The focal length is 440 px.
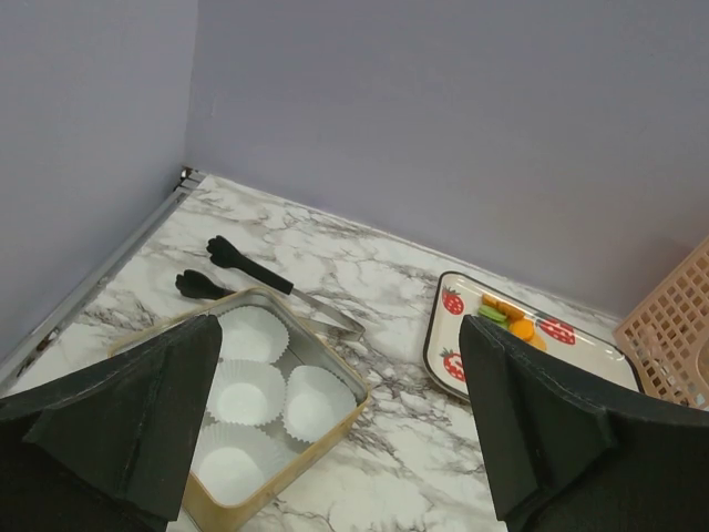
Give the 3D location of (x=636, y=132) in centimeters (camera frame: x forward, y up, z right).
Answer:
(64.1, 20.7, 41.5)

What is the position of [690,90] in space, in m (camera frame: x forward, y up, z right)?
(0.599, 0.252, 0.463)

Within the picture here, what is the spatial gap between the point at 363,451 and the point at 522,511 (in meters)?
0.375

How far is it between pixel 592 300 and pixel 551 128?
0.370 metres

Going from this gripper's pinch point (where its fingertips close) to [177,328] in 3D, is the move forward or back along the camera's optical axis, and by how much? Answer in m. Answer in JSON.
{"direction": "back", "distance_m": 0.023}

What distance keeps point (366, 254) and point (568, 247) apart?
368 millimetres

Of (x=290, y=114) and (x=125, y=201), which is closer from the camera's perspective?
(x=125, y=201)

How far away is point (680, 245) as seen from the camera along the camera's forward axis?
74.4 centimetres

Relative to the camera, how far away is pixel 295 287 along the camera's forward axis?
59.8 centimetres

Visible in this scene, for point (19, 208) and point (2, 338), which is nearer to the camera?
point (19, 208)

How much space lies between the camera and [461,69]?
24.35 inches

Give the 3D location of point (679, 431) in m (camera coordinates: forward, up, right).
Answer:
(0.049, -0.018, 0.037)

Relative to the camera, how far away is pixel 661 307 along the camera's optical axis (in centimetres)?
71.2

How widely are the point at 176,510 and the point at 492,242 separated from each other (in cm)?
74.1

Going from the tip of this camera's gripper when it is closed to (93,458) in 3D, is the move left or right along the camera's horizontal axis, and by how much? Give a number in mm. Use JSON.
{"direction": "left", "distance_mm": 42}

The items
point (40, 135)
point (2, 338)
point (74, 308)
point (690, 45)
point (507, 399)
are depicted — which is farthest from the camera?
point (690, 45)

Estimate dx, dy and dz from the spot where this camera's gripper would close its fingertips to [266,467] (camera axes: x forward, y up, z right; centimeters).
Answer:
(24.0, -15.7, -7.6)

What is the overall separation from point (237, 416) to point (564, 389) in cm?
39.5

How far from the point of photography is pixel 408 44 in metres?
0.608

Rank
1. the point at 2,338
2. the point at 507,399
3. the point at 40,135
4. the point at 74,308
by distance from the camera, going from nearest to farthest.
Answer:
1. the point at 507,399
2. the point at 40,135
3. the point at 2,338
4. the point at 74,308

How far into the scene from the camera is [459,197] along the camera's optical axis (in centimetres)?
74.2

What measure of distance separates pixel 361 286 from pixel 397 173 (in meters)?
0.211

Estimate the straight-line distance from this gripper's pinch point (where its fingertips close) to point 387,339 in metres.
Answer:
0.441

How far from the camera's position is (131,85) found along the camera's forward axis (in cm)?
49.7

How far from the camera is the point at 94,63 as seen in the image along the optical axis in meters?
0.416

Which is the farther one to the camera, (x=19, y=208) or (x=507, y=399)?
(x=19, y=208)

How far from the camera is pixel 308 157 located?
2.398 feet
